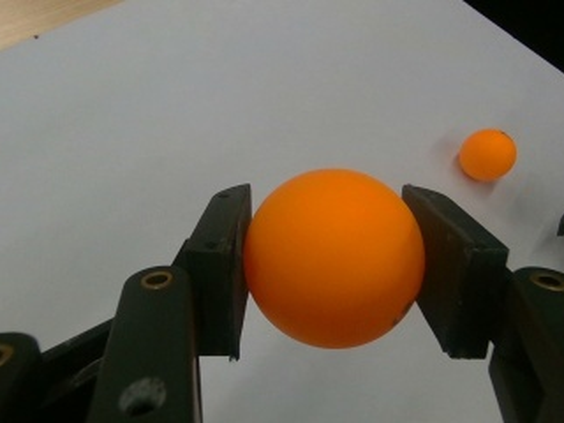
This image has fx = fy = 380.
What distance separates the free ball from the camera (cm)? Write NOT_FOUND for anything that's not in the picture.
28.2 centimeters
